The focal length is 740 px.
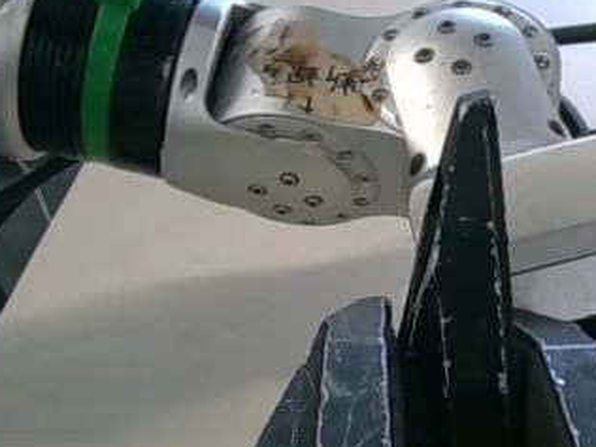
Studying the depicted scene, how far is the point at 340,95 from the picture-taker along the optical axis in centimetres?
20.9

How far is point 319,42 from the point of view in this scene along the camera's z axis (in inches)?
8.46

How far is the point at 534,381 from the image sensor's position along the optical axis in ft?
0.24

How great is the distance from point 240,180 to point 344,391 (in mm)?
160

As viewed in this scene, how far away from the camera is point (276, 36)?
0.22 meters

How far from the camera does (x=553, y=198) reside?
10.5 cm

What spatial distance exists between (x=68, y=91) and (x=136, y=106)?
19mm

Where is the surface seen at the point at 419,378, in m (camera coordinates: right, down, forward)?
(0.014, 0.018, 0.084)

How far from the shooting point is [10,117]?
0.732 feet

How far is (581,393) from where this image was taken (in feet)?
0.22

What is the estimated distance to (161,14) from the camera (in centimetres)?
21.8

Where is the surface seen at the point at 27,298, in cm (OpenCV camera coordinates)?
(-11.0, 3.1, 31.4)

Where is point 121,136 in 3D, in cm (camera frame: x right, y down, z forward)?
(-5.1, -2.5, 22.4)

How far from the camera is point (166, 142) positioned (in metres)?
0.22
